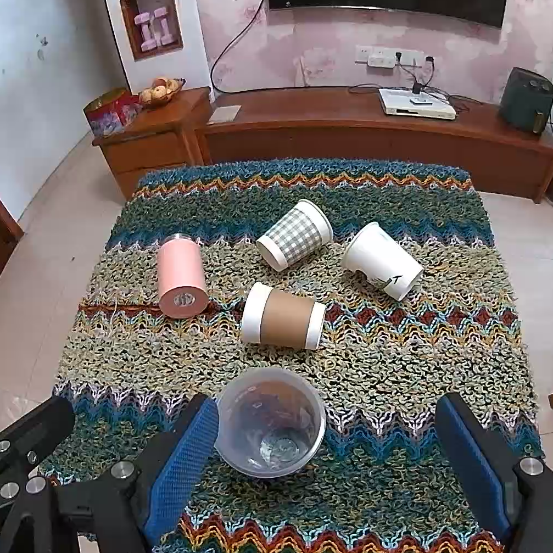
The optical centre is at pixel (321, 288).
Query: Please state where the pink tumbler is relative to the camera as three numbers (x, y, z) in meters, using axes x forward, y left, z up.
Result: (0.384, 0.177, 0.037)
